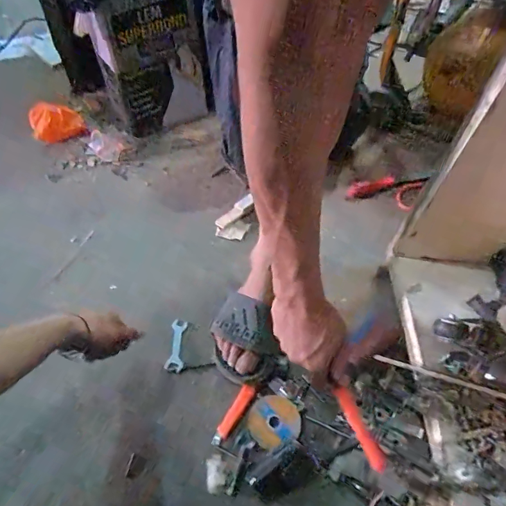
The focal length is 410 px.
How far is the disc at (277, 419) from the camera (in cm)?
60.1
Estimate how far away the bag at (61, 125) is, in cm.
114.5
